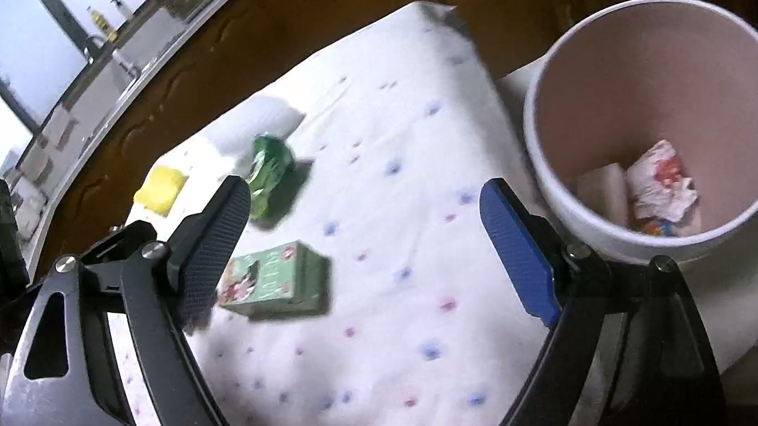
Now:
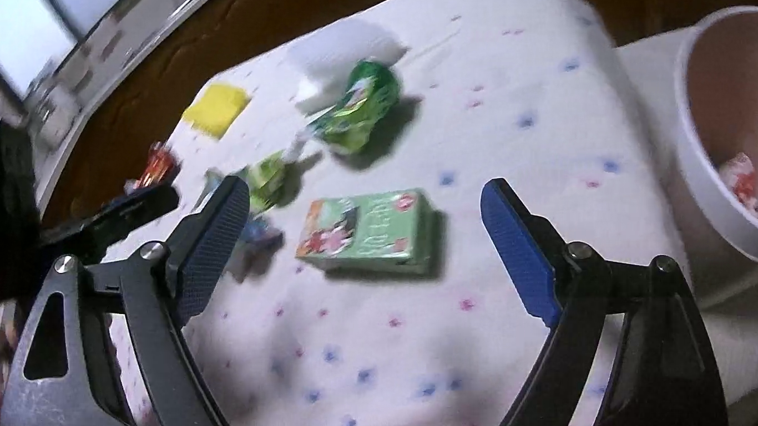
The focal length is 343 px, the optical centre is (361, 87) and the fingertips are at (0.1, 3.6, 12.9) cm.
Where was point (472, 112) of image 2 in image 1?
[352, 167]
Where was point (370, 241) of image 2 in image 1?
[266, 287]
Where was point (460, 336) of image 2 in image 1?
[347, 358]
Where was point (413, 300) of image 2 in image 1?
[311, 332]
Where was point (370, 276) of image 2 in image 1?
[279, 316]
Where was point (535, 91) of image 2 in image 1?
[403, 139]
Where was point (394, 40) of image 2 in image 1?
[292, 109]
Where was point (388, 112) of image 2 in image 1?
[282, 178]
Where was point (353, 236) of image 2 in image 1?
[254, 284]
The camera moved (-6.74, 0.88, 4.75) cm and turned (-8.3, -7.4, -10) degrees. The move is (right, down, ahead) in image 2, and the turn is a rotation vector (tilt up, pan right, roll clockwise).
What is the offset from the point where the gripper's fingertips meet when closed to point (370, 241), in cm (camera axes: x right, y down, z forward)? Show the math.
In image 1: (266, 287)
Lens distortion: too large to triangulate
Depth ≈ 19.3 cm
Right of the camera ≈ 0.5 cm
Down from the camera ≈ 9.3 cm
From the fingertips = (right, down, depth) − fingertips = (0.5, 9.3, 19.3) − (0.1, 3.6, 12.9) = (0.4, 5.7, 6.4) cm
Is that point where the fingertips would close? no
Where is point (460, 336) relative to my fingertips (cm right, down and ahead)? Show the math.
In image 1: (347, 358)
Lens distortion: too large to triangulate
Depth ≈ 14.5 cm
Right of the camera ≈ 5.4 cm
Down from the camera ≈ 13.6 cm
From the fingertips = (right, down, depth) − fingertips = (5.4, 13.6, 14.5) − (0.1, 3.6, 12.9) = (5.3, 10.0, 1.6) cm
Is that point where the fingertips would close? no
